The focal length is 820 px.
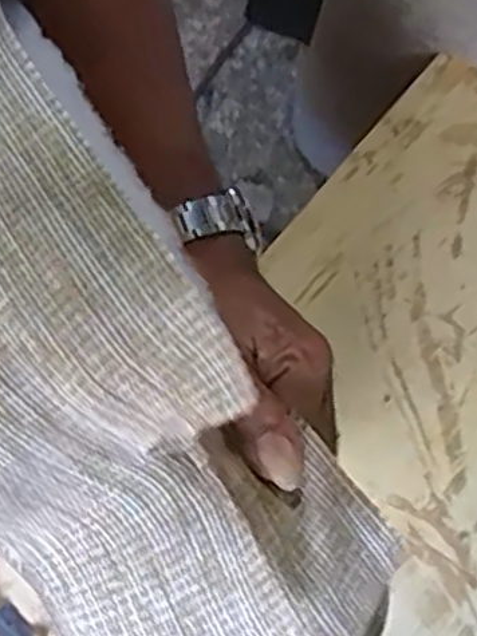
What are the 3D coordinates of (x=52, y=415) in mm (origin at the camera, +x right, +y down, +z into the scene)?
(-72, 38, 310)

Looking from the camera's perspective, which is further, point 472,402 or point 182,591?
point 472,402

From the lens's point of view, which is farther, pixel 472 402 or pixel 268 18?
pixel 268 18

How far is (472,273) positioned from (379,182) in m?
0.133

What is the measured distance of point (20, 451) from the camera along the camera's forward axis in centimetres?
31.1

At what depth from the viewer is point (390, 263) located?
33.84 inches

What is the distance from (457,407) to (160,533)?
21.59 inches

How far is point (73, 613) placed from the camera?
346 mm

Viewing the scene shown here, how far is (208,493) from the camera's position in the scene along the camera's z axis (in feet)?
1.103

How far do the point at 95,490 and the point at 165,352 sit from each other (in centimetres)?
7.7

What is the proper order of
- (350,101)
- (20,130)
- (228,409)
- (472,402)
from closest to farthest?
(228,409) < (20,130) < (472,402) < (350,101)

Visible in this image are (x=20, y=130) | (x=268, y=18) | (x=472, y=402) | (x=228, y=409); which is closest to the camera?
(x=228, y=409)

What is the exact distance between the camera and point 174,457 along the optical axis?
33.6 cm

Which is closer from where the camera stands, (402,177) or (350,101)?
(402,177)

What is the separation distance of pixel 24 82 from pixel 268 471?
0.626 feet

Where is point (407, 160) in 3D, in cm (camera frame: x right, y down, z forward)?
(17.6, -16.8, 89.4)

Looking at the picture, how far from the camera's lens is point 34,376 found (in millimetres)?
307

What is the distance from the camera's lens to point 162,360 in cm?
29.0

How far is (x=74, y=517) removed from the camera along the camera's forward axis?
0.333m

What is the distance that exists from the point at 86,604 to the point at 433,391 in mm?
550

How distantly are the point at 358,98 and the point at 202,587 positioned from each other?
85.7 centimetres

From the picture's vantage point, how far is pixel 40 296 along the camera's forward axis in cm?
30.1

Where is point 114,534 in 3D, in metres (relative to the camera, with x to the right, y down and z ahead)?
(-0.052, 0.090, 0.336)
